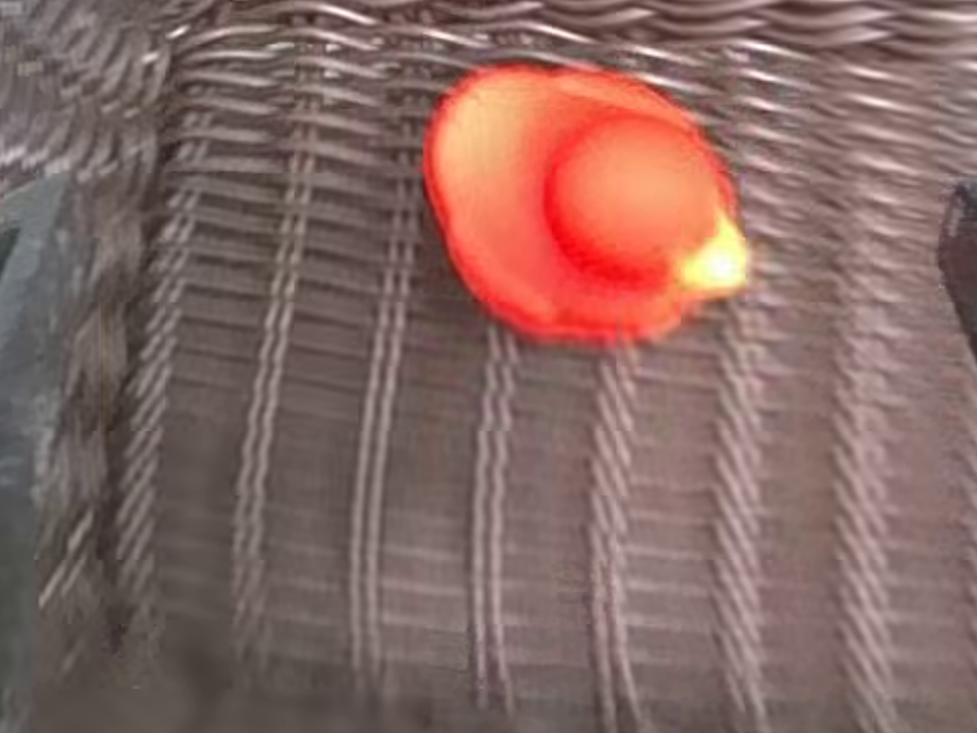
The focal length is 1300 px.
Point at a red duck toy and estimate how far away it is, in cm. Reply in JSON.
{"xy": [571, 166], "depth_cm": 20.3}
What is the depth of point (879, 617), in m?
0.228
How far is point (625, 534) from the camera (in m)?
0.236
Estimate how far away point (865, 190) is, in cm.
24.7
